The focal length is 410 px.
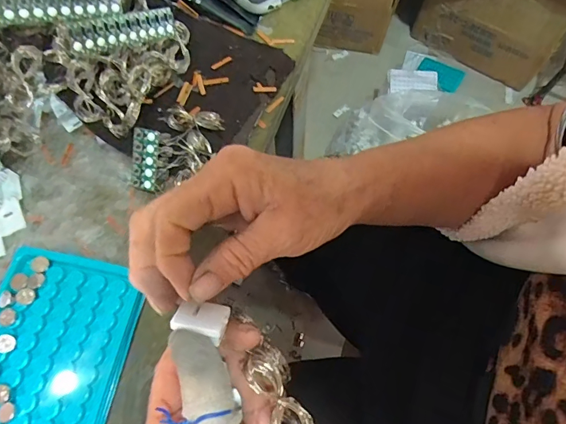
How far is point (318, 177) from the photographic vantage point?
0.725 ft

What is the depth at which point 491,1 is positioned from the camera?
1101 mm

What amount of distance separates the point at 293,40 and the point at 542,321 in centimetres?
31.9

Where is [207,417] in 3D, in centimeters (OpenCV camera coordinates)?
(-3.6, 9.7, 19.3)

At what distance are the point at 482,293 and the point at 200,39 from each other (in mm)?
424

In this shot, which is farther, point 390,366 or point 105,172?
point 390,366

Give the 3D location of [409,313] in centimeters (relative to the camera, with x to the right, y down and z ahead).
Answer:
(15.8, 12.6, 50.8)

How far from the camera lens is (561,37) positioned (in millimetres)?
1077

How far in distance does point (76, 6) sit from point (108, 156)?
0.117 m

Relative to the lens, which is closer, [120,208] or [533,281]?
[533,281]

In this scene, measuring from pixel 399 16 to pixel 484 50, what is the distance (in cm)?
28.2

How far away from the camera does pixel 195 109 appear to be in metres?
0.353

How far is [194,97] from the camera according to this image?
36.3 centimetres

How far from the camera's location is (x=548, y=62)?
45.77 inches

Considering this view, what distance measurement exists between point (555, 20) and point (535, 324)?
1087mm

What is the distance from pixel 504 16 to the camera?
43.73 inches

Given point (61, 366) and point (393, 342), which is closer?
point (61, 366)

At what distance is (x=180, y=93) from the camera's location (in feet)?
1.194

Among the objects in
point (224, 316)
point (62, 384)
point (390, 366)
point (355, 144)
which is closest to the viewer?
point (224, 316)

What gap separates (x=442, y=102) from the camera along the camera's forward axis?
1.036m

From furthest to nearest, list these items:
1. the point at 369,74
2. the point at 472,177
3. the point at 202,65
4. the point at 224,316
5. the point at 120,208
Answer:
the point at 369,74, the point at 202,65, the point at 120,208, the point at 472,177, the point at 224,316

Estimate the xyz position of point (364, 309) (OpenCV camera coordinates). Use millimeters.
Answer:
(103, 123, 515)

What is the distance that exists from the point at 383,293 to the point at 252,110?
0.959 feet
